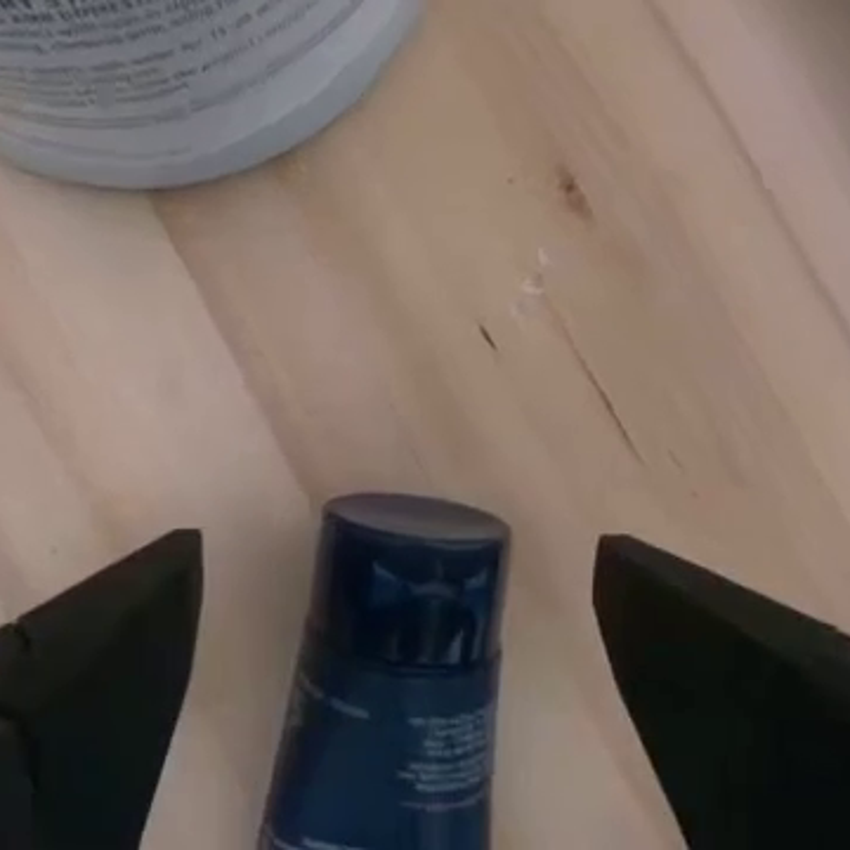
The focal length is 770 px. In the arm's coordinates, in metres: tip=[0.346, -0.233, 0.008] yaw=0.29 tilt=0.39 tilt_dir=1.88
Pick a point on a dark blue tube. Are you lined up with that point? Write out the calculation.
Dark blue tube: at (393, 674)
Spot straight below the gripper: (415, 560)
Gap right in the image ≈ -0.003 m
Gap up in the image ≈ -0.015 m
Image right, in the arm's axes = (cos(yaw), sin(yaw)) = (cos(0.29), sin(0.29)) = (0.958, 0.286)
Image up, in the arm's axes = (-sin(yaw), cos(yaw)) = (-0.286, 0.958)
Move = gap right × image right + gap up × image up = -0.003 × (0.958, 0.286) + (-0.015) × (-0.286, 0.958) = (0.001, -0.015) m
Target = tip + move = (0.346, -0.233) + (0.001, -0.015) = (0.347, -0.248) m
Length of the move = √(0.001² + (-0.015)²) = 0.015 m
Lined up (within 0.02 m)? 0.015 < 0.02, so yes
